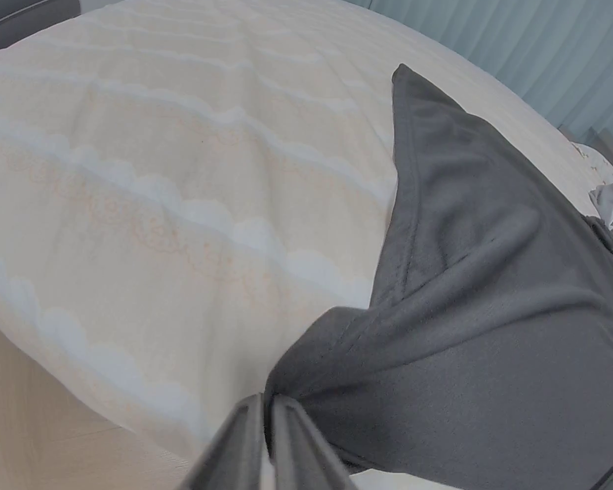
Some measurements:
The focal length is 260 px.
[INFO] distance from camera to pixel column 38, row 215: 8 centimeters
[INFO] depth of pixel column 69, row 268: 8 centimeters
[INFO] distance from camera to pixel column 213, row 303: 9 centimeters
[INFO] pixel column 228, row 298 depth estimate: 9 centimeters
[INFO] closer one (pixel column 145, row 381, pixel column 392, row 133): pixel column 145, row 381
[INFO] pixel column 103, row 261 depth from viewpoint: 8 centimeters
